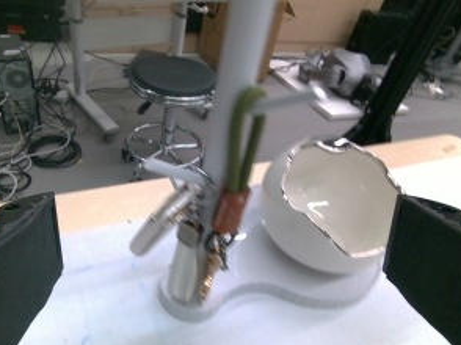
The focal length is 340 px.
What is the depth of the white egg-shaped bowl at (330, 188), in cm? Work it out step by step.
True span ≈ 12.8 cm
Edge pixels: (310, 266), (344, 139)
Apparent span = √((344 − 310)² + (266 − 139)²) = 131 px
Depth = focal length × true span / apparent span = 340 × 12.8 / 131 = 33.2 cm
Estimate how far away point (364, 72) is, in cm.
219.2
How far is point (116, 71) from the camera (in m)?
2.189
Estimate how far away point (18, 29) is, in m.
2.262
